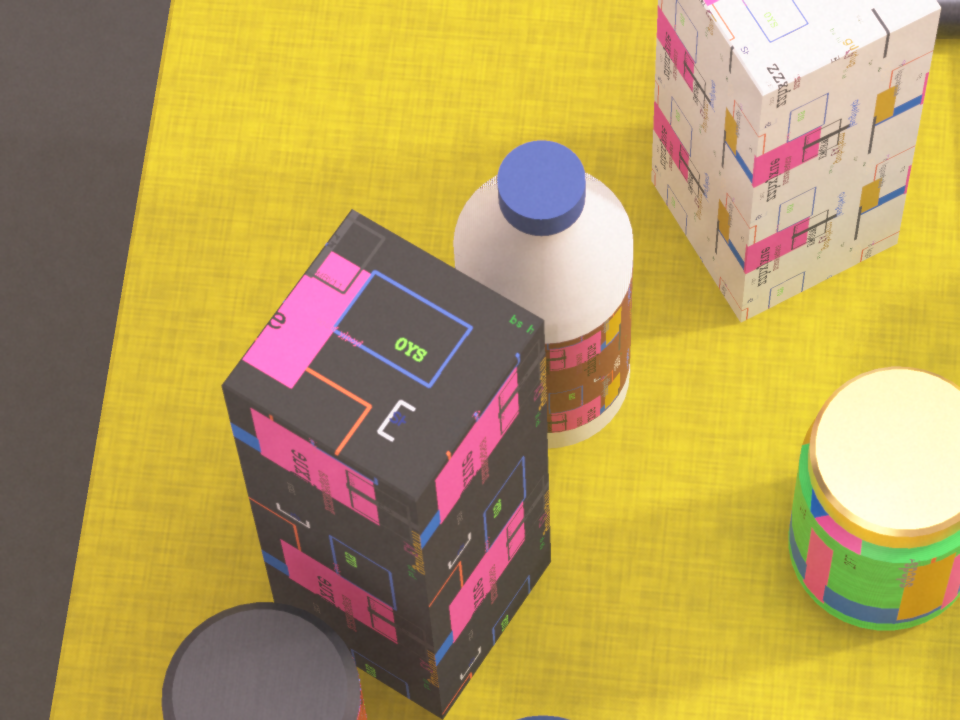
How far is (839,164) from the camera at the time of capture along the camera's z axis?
1230 mm

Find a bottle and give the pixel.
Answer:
(559,276)

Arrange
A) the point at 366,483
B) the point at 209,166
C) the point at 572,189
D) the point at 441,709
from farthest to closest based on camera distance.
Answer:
the point at 209,166
the point at 441,709
the point at 572,189
the point at 366,483

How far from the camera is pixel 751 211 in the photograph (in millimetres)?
1226

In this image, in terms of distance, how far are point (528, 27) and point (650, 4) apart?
5.0cm

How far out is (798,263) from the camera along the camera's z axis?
1.291 metres

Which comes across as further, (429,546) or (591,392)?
(591,392)

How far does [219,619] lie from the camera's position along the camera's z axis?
3.745 feet

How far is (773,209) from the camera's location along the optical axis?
1.235 m

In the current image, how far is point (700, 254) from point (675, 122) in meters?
0.074

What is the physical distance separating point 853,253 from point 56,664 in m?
0.847

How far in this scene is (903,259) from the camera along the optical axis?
1323 millimetres

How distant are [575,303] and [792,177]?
0.095m

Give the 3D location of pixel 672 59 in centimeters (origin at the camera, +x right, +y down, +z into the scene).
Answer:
(6.9, -10.8, 123.0)

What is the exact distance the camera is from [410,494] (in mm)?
1056

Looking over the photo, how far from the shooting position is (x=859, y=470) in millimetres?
1184

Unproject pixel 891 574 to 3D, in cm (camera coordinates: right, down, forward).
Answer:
(14.4, 7.5, 120.2)

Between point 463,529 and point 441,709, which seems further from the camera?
point 441,709
